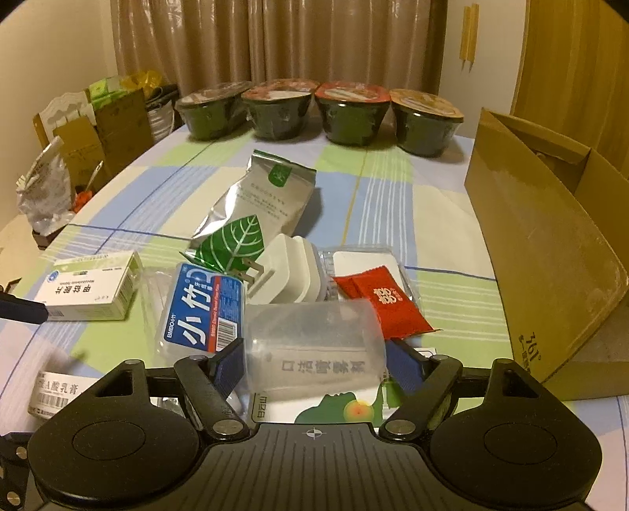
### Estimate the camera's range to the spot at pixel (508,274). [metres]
0.199 metres.

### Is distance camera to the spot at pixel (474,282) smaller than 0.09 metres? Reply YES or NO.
NO

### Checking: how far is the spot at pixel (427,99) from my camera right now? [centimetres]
I'd estimate 39.6 centimetres.

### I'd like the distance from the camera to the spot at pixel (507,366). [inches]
2.7 inches or so.

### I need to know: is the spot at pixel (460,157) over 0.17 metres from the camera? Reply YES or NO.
YES

